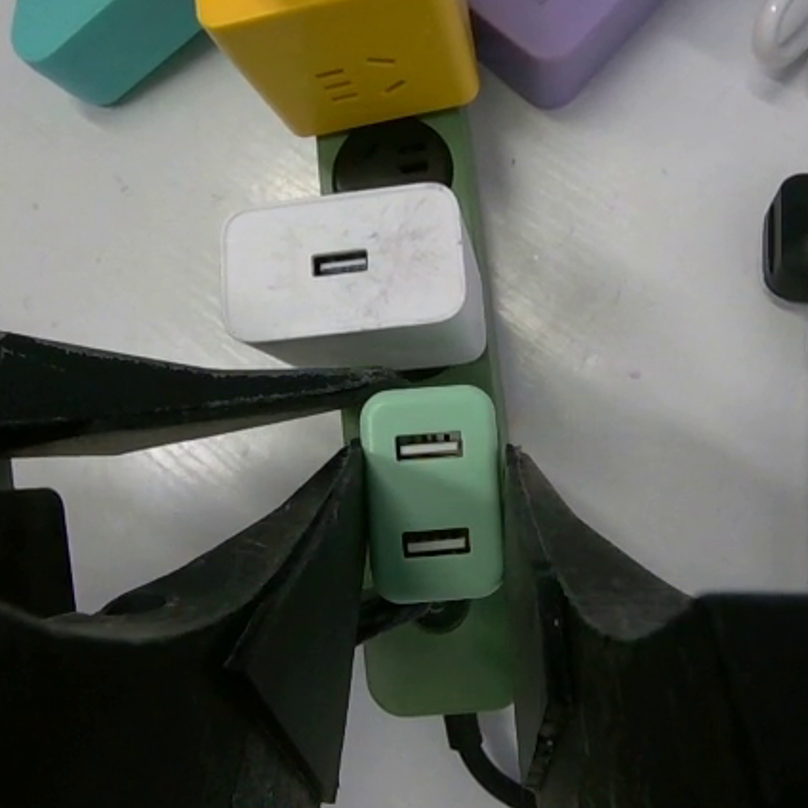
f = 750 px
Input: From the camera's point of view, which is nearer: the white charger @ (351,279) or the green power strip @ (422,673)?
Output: white charger
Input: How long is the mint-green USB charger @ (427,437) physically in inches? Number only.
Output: 1.5
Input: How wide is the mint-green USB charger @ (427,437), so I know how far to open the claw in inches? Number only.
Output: 0.8
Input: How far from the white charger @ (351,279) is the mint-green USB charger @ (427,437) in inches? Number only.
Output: 1.7
